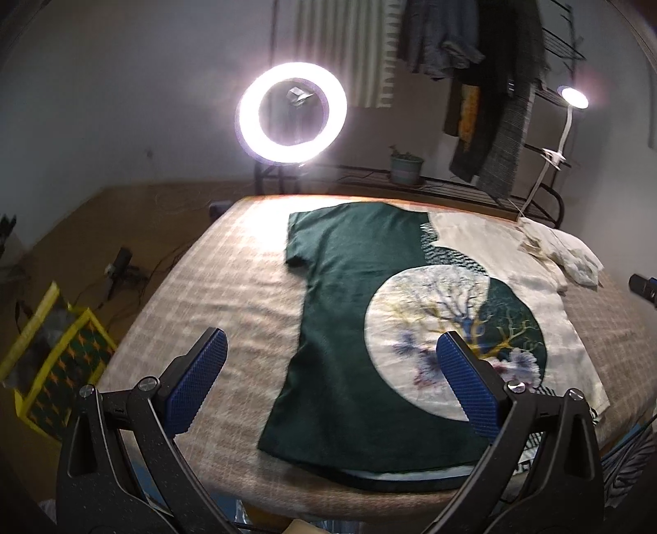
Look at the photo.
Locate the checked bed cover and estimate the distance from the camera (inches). (x=230, y=296), 14.0 inches
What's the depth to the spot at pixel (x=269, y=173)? 43.0 inches
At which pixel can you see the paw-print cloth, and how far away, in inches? This image doesn't seem to have a paw-print cloth in it.
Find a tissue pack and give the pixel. I don't see any tissue pack in this image.
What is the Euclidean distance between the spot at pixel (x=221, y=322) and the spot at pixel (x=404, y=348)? 9.5 inches
